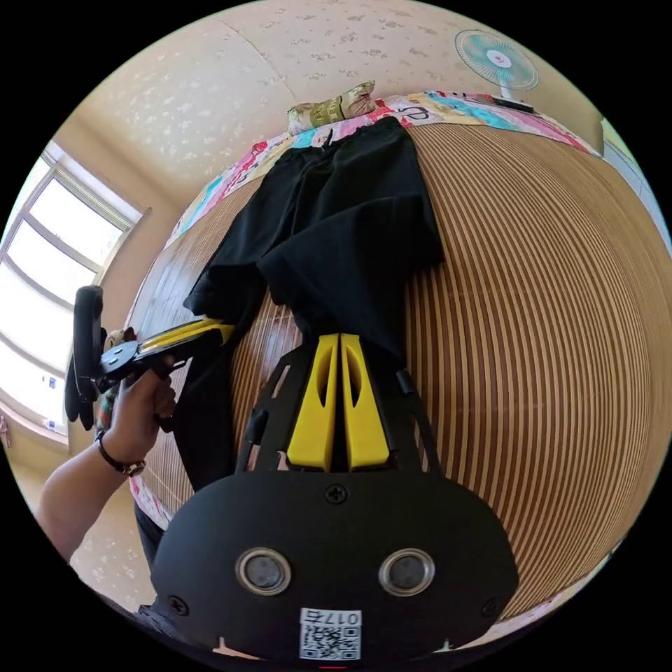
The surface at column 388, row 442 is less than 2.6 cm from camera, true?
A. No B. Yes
A.
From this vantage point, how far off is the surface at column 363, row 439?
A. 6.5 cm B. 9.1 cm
A.
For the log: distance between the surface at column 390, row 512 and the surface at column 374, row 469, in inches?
0.7 in
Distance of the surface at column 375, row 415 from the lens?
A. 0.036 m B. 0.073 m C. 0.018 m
B.
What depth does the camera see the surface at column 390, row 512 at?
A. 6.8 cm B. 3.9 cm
B.
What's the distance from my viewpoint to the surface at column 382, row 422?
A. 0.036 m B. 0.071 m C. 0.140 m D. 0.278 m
B.
